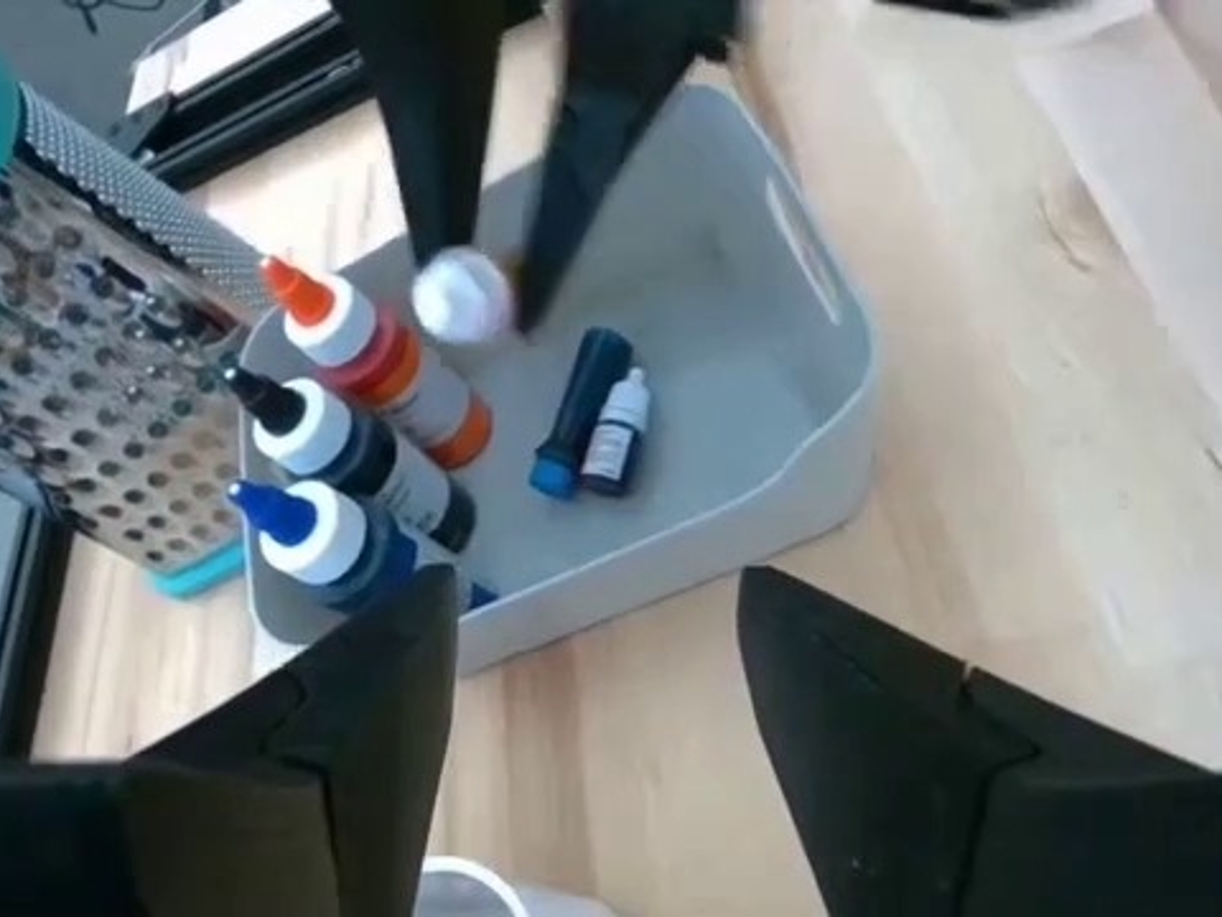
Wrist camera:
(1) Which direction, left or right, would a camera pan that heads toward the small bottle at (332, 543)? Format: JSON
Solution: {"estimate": "left"}
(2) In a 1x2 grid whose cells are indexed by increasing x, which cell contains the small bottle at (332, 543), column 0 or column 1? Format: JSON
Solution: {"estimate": "column 0"}
